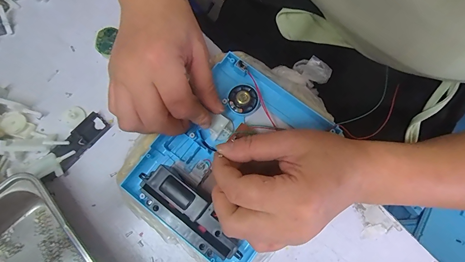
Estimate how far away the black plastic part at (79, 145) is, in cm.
28.5
